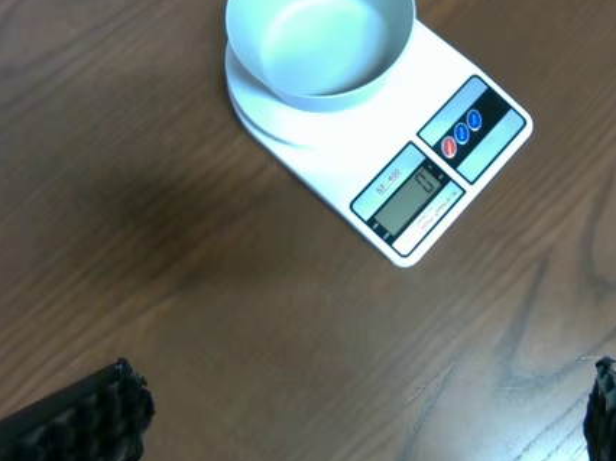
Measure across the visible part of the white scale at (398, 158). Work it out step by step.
Real span ~ 15.3 cm
Edge pixels: (301, 178), (432, 32)
Span in the image = sqrt((432 - 301)**2 + (178 - 32)**2) = 196 px
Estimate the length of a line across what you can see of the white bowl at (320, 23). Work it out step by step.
Real span ~ 11.5 cm
Edge pixels: (230, 41), (408, 41)
Span in the image = 408 - 230 = 178 px
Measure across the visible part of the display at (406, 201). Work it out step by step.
Real span ~ 5.2 cm
Edge pixels: (383, 227), (432, 175)
Span in the image = sqrt((432 - 383)**2 + (227 - 175)**2) = 71 px
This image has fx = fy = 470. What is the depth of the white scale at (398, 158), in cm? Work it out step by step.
Depth = focal length * real span / span in the image = 470 * 15.3 / 196 = 36.7 cm
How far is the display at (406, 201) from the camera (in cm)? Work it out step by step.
Depth = focal length * real span / span in the image = 470 * 5.2 / 71 = 34.4 cm
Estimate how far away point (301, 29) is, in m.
0.339
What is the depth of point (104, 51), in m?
0.384
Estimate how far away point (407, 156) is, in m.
0.342
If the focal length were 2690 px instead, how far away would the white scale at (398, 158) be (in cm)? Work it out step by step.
Depth = focal length * real span / span in the image = 2690 * 15.3 / 196 = 210.0 cm
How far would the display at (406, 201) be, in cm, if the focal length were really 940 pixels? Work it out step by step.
Depth = focal length * real span / span in the image = 940 * 5.2 / 71 = 68.8 cm
